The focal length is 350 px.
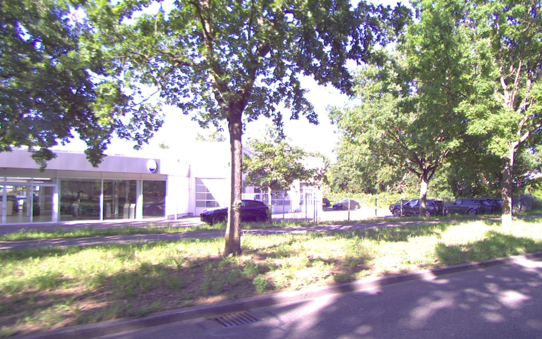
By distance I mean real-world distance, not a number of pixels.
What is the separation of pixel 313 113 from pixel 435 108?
856 cm

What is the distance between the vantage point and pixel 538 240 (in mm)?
9767

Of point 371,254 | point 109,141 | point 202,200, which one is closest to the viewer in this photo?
point 371,254

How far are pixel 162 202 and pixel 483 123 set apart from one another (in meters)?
22.8

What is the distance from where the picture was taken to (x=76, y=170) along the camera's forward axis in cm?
2404

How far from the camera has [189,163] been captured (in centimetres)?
3192

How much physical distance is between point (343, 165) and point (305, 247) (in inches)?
533

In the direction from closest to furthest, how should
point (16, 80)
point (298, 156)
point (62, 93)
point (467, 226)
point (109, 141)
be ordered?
point (109, 141) → point (16, 80) → point (62, 93) → point (467, 226) → point (298, 156)

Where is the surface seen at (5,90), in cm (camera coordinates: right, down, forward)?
(-718, -204, 947)

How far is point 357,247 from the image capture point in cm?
856

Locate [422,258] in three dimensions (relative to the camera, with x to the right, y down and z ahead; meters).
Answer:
(3.19, 1.81, 7.26)

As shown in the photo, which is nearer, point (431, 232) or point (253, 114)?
point (253, 114)

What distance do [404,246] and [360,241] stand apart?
4.57 ft

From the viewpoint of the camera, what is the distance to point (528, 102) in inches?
514

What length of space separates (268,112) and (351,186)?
51673mm

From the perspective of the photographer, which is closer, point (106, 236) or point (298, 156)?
point (106, 236)

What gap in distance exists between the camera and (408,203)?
32.4m

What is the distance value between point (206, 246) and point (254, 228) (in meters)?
4.11

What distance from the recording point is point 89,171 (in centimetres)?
2456

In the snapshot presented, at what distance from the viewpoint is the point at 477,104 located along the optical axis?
1115 cm

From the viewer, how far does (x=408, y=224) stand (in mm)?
13623

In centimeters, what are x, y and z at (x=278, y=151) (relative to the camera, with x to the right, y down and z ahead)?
(38, -86, 1750)

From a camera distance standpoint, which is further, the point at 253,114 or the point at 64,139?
the point at 64,139
